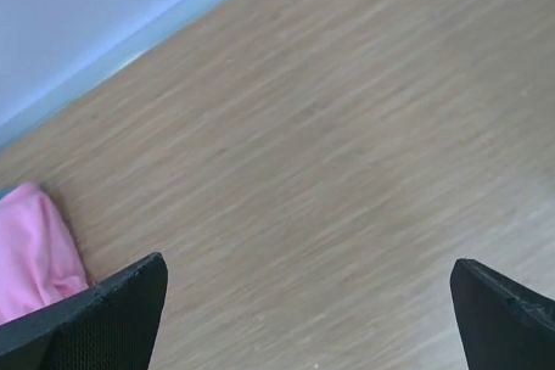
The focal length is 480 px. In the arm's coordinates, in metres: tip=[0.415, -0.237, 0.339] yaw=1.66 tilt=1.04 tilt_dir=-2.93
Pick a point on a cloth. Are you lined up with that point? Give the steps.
Cloth: pixel (7, 263)
Going straight down, the gripper lands at: (382, 276)
Offset right in the picture ≈ -0.350 m
Offset up in the picture ≈ 0.011 m
Picture right, in the arm's axes = (cos(yaw), sin(yaw)) = (cos(1.66), sin(1.66)) = (-0.089, 0.996)
Picture up, in the arm's axes = (-sin(yaw), cos(yaw)) = (-0.996, -0.089)
Move = offset right * picture right + offset up * picture up = -0.350 * (-0.089, 0.996) + 0.011 * (-0.996, -0.089) = (0.020, -0.350) m
Goal = tip + move = (0.415, -0.237) + (0.020, -0.350) = (0.435, -0.587) m
Distance to move = sqrt(0.020^2 + (-0.350)^2) = 0.351 m
Lined up (within 0.02 m)? 0.351 >= 0.02, so no
